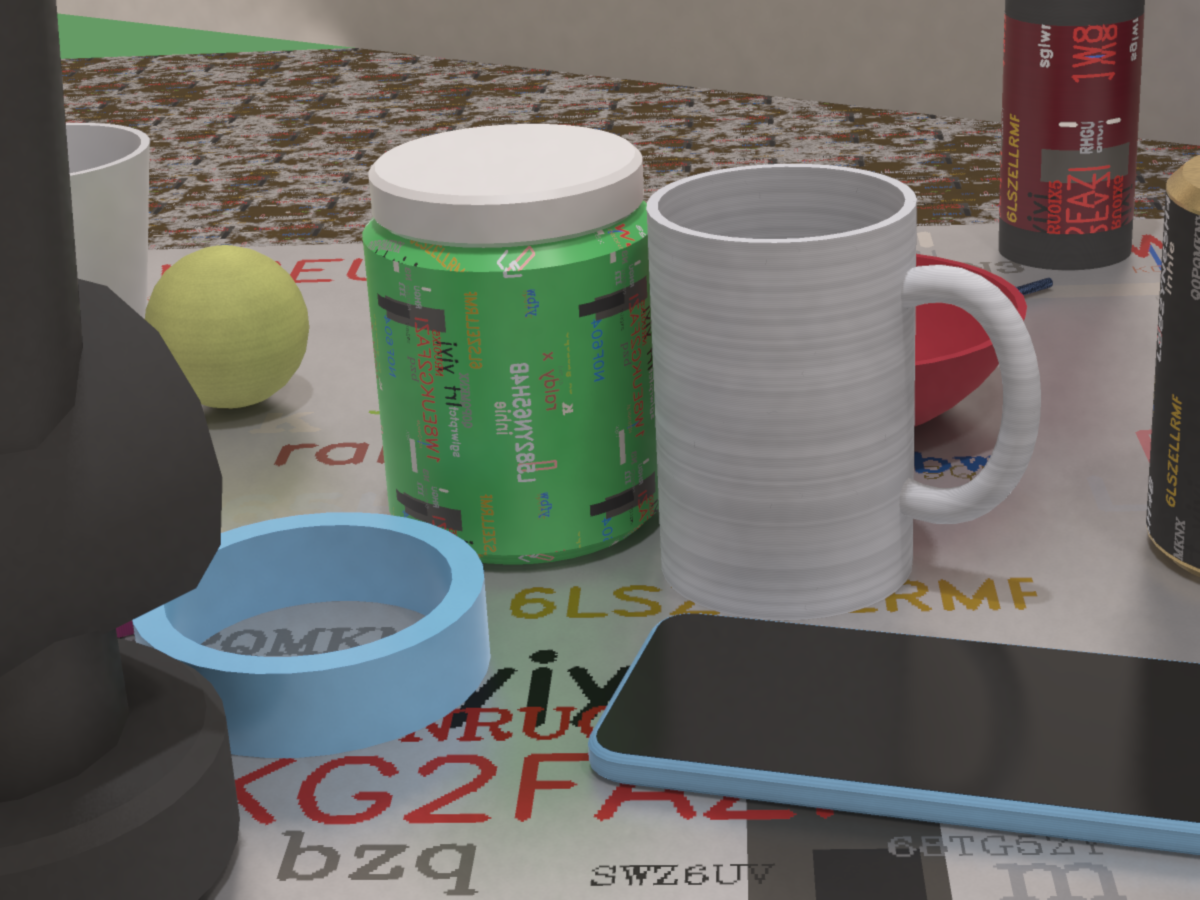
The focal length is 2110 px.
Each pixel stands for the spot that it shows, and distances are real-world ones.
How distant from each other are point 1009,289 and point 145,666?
33.8 cm

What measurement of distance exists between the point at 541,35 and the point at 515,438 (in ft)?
14.13

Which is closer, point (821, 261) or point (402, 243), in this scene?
point (821, 261)

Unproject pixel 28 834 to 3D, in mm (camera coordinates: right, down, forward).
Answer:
(-118, 80, 437)

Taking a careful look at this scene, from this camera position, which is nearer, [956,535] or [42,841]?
[42,841]

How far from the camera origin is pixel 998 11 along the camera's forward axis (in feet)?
13.57

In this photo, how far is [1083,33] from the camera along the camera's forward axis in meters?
0.80

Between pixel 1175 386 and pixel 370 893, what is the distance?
261mm

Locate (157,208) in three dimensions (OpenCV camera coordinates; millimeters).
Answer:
(-827, -452, 3951)

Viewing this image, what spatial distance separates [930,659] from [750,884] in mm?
98

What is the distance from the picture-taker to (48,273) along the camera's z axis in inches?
16.41

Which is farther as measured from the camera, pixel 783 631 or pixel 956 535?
pixel 956 535

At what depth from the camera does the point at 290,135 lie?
4.40 metres

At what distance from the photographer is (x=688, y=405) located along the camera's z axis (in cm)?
56.8

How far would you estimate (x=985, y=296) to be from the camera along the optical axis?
1.803 ft

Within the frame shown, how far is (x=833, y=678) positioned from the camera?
21.00 inches

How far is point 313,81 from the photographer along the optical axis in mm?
4835
